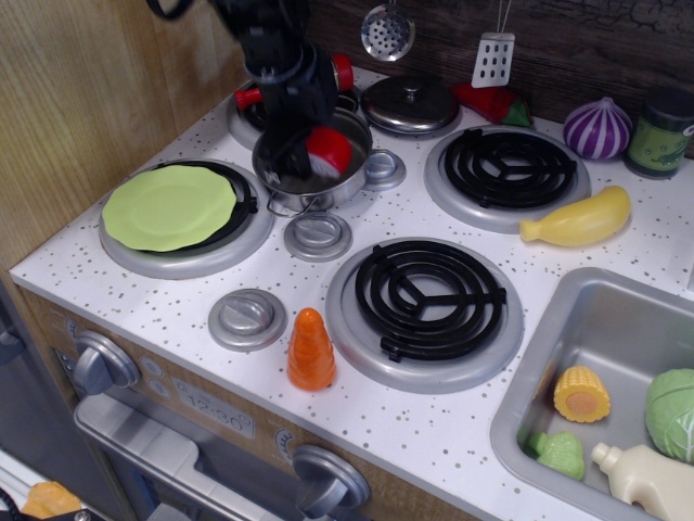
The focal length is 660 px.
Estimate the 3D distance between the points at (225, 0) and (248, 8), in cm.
1.7
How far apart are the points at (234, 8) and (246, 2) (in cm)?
1.6
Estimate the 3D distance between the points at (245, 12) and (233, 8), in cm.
1.0
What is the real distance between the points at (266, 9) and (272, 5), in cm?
1.0
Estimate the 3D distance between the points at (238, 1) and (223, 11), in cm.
2.7
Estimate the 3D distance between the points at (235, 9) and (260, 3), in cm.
1.8
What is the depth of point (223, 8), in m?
0.373
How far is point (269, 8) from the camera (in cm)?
37.9
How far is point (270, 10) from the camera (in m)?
0.385
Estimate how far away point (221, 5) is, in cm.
36.8
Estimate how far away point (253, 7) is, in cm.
36.7
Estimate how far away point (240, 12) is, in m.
0.381
